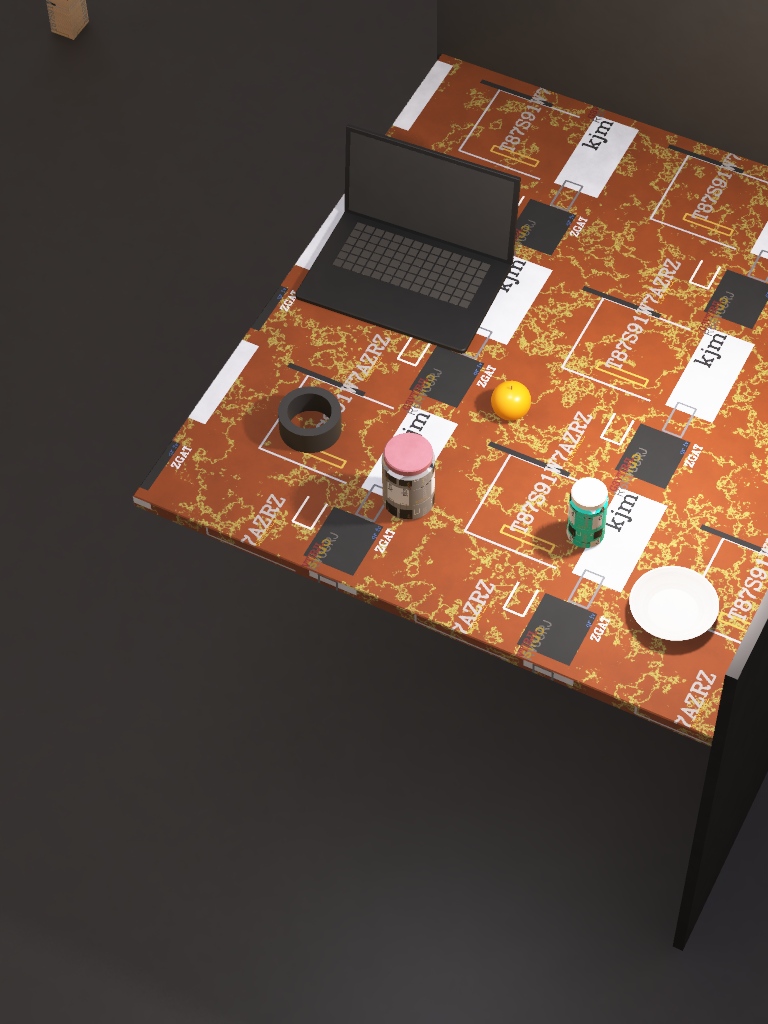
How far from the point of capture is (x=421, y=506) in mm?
3975

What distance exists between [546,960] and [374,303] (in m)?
1.224

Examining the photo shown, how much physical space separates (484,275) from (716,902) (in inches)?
48.14

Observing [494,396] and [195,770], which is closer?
[494,396]

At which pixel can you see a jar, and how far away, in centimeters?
(587,512), 388.0 centimeters

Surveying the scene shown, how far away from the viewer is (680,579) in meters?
3.911

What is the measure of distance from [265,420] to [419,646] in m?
0.779

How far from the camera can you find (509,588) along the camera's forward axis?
392.1 centimetres

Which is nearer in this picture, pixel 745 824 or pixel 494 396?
pixel 494 396

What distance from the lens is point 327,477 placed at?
13.311 feet

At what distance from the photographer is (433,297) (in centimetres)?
426.9

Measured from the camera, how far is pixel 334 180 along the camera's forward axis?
17.895 feet

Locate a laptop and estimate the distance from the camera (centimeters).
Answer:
(416, 241), 434.7 centimeters

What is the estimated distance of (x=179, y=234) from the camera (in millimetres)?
5365

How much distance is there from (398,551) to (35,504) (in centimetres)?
122.5

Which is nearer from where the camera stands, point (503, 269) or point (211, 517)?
point (211, 517)

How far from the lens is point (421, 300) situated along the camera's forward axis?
4266mm

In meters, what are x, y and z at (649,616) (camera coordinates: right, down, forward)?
(0.430, 0.169, 3.880)

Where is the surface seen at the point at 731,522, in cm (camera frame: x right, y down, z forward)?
(57.9, 1.8, 399.1)
